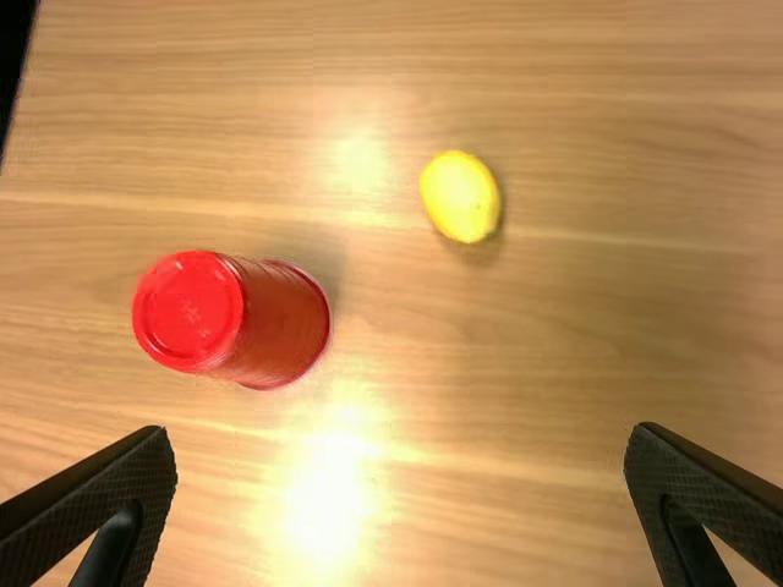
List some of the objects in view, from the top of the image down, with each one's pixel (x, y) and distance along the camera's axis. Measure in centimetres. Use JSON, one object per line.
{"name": "yellow lemon", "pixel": [460, 195], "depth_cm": 30.3}
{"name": "red plastic cup", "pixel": [259, 324], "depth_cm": 25.5}

